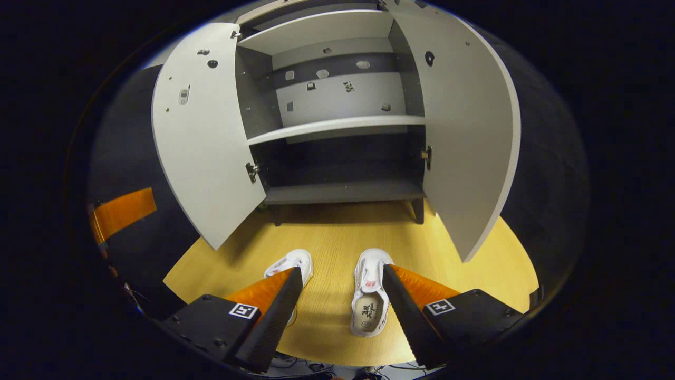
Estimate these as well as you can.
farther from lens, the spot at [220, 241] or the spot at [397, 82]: the spot at [397, 82]
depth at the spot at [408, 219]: 49 cm
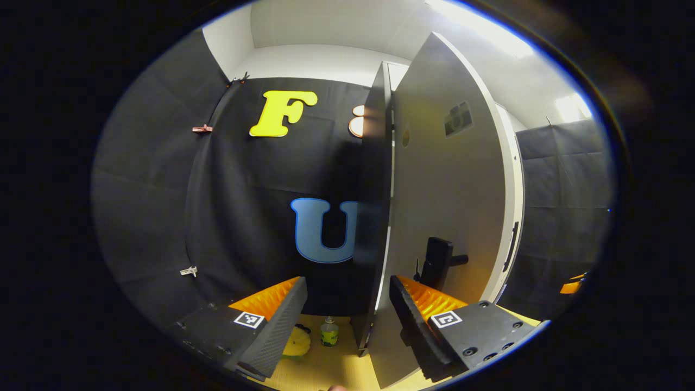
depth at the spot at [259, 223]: 63 cm
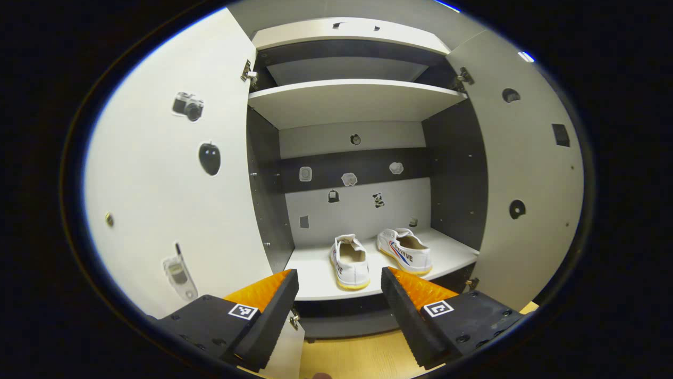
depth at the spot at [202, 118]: 12 cm
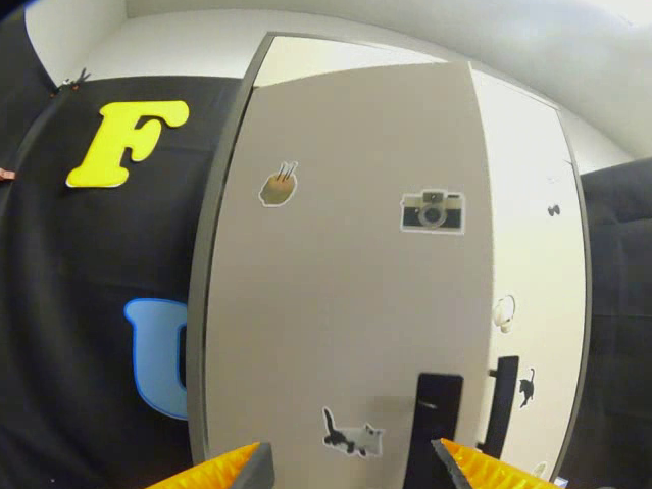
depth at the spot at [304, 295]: 27 cm
